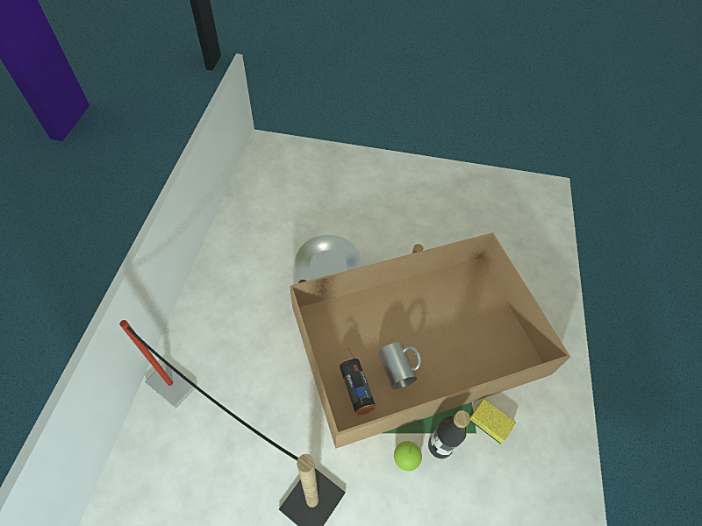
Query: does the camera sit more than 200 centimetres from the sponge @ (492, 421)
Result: No.
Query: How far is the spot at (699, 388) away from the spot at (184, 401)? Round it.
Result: 222 centimetres.
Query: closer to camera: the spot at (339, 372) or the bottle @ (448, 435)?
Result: The bottle @ (448, 435).
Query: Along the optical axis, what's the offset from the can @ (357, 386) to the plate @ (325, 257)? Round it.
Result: 27 centimetres.
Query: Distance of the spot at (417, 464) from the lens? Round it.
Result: 109 centimetres.
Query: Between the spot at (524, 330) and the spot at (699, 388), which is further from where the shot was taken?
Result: The spot at (699, 388).
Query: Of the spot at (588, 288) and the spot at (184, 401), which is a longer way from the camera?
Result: The spot at (588, 288).
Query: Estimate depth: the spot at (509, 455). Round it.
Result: 115 centimetres.
